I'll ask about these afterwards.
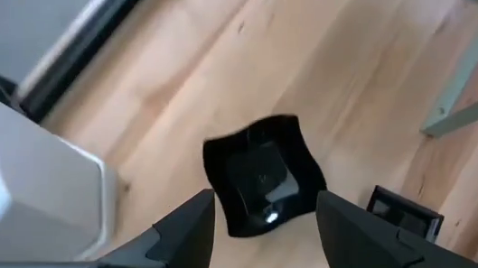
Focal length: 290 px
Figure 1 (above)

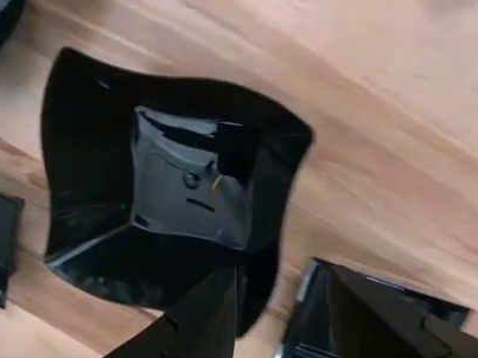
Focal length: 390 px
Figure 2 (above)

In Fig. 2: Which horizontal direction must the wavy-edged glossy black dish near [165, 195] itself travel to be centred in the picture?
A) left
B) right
B
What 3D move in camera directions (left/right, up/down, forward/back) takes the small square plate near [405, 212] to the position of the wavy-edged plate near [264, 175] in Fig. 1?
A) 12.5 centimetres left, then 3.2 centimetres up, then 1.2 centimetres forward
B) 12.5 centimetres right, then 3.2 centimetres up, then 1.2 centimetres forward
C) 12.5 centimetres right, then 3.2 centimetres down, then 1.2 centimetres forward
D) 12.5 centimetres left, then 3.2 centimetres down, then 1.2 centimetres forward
A
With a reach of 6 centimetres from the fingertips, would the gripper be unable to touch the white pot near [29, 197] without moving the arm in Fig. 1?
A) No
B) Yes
B
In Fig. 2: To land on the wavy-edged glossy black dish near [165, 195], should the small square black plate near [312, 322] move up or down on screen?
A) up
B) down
A
